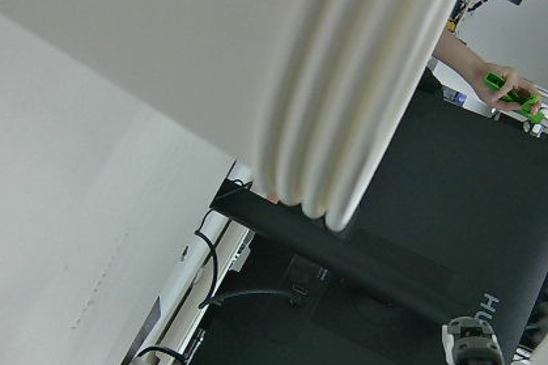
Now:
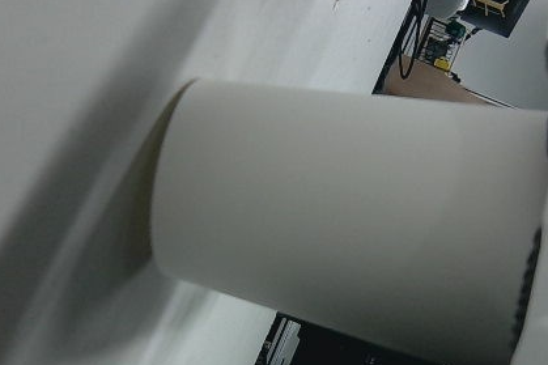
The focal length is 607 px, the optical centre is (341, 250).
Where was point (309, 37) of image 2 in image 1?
out of view
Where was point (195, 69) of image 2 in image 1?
out of view
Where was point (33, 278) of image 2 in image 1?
out of view
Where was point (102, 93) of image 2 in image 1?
out of view
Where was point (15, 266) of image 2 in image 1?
out of view
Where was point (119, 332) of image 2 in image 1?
out of view
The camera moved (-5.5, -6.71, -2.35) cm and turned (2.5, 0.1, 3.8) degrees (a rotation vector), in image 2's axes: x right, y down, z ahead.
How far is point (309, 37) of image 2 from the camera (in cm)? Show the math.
Match in image 1: out of view, so can't triangulate
Estimated depth ≈ 25.8 cm
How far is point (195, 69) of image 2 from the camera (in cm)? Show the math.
Match in image 1: out of view, so can't triangulate
Estimated depth ≈ 15.4 cm
